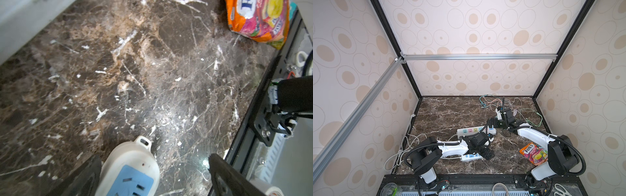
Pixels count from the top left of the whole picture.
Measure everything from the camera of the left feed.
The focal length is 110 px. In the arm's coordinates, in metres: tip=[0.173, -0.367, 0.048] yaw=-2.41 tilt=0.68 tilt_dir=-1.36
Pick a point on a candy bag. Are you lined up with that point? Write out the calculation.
Candy bag: pixel (259, 18)
Where the gripper would land if lowered vertically: (150, 157)
Gap right in the picture: about 0.210 m
Gap up in the picture: about 0.195 m
Picture right, in the arm's axes = (cos(yaw), sin(yaw)) = (cos(-2.41), sin(-2.41)) = (-0.744, -0.668)
Picture up, in the arm's axes = (-sin(yaw), cos(yaw)) = (0.668, -0.744)
Move = gap right * picture right + gap up * picture up = 0.210 * (-0.744, -0.668) + 0.195 * (0.668, -0.744) = (-0.026, -0.285) m
Goal = tip + move = (0.173, -0.367) + (-0.026, -0.285) = (0.147, -0.652) m
Length of the move = sqrt((-0.026)^2 + (-0.285)^2) = 0.286 m
Lined up (within 0.02 m)? 0.286 >= 0.02, so no
